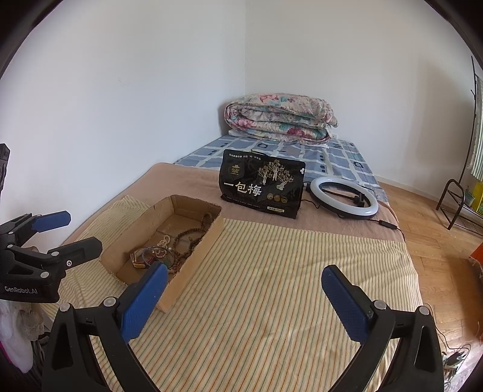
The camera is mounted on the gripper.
How far is the cardboard box seen at (x=175, y=214) located from the black snack bag seen at (x=259, y=181) in centimeters? A rough figure will do. ~25 cm.
Tell me the width of the black snack bag in the real world. Measure in centimeters. A rough figure will do. ~15 cm.
Compute the depth of the black snack bag in camera coordinates. Measure in centimeters. A rough figure will do. ~50 cm.
